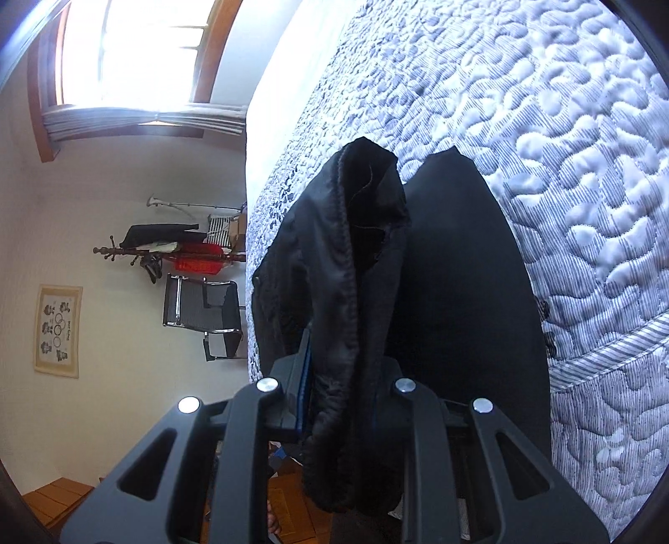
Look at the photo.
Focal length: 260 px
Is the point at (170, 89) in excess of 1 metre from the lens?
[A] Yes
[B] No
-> [A] Yes
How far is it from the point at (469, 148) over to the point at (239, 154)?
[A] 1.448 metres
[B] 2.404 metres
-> [B] 2.404 metres
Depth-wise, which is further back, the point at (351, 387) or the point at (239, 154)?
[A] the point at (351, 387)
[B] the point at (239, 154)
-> [B] the point at (239, 154)
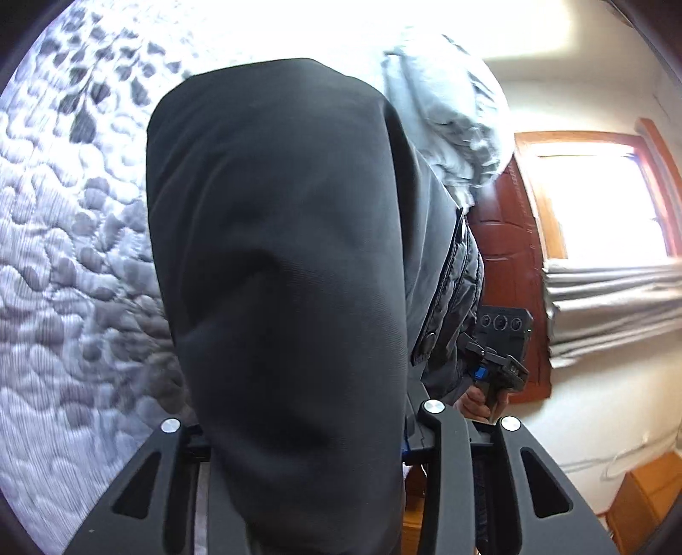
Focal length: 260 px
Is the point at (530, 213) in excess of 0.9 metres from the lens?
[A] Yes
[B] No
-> [A] Yes
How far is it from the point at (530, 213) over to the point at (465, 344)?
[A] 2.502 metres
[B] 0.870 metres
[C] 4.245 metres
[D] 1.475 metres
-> [D] 1.475 metres
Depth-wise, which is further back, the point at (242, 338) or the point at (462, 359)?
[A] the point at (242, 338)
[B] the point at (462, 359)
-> [B] the point at (462, 359)
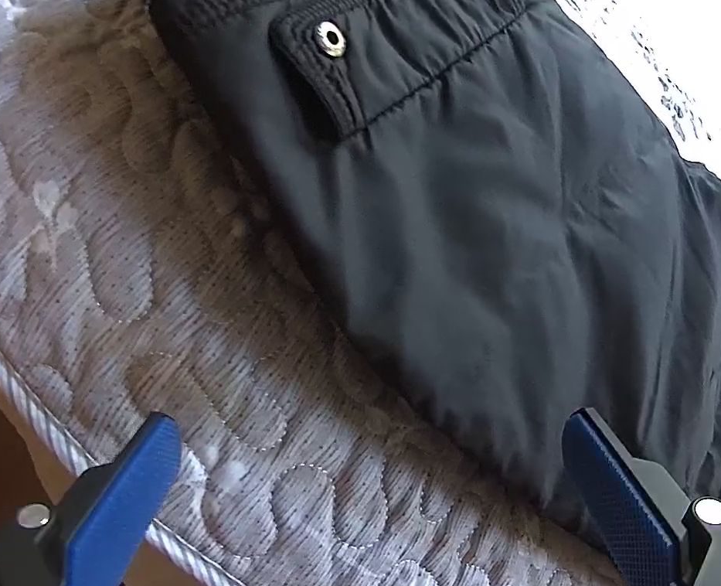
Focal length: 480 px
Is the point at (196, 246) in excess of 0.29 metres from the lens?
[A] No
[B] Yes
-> [A] No
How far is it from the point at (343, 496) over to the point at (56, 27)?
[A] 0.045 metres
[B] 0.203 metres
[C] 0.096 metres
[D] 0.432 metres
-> [B] 0.203 metres
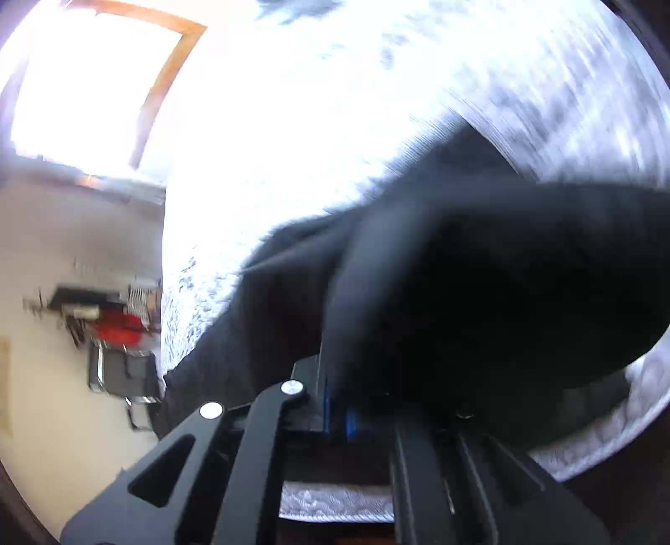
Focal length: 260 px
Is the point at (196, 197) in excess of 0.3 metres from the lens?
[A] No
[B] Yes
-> [B] Yes
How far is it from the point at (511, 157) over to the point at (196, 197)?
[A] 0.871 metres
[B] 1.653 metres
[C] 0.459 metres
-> [A] 0.871 metres
